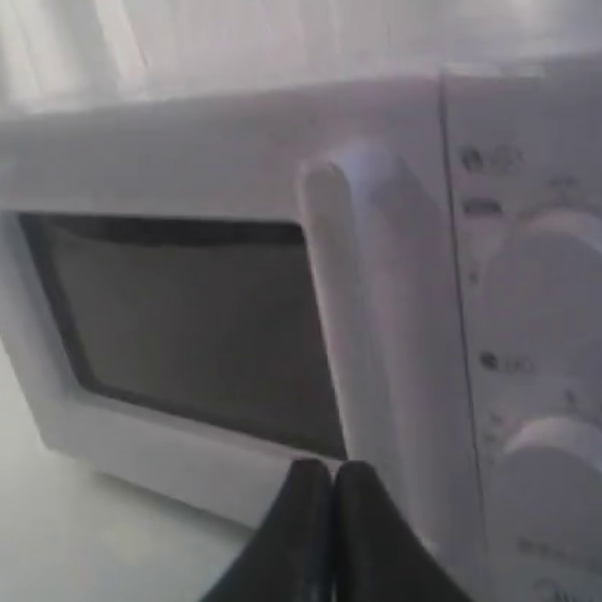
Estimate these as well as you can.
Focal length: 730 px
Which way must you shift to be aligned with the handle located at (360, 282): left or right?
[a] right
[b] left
a

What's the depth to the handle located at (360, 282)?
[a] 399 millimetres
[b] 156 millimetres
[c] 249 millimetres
c

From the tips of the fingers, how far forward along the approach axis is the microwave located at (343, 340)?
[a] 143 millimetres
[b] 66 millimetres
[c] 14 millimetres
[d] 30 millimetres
a

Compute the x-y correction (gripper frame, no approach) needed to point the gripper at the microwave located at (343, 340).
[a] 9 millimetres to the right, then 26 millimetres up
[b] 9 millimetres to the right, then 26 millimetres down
b

